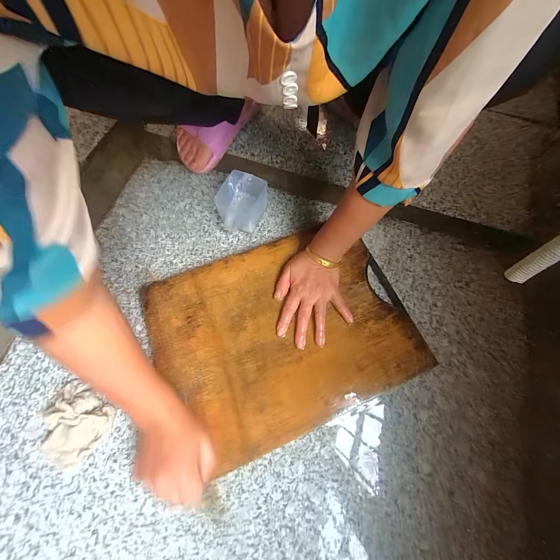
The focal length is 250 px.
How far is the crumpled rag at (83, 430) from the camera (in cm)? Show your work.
Endpoints: (99, 395), (46, 460)
True size: about 11.6 cm
Size in the image = sqrt((99 - 46)^2 + (460 - 395)^2) = 84 px
Depth = focal length * true size / size in the image = 250 * 11.6 / 84 = 34.5 cm
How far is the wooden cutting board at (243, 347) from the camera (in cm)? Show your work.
Endpoints: (168, 384), (384, 273)
True size: about 39.5 cm
Size in the image = sqrt((384 - 168)^2 + (384 - 273)^2) = 243 px
Depth = focal length * true size / size in the image = 250 * 39.5 / 243 = 40.6 cm
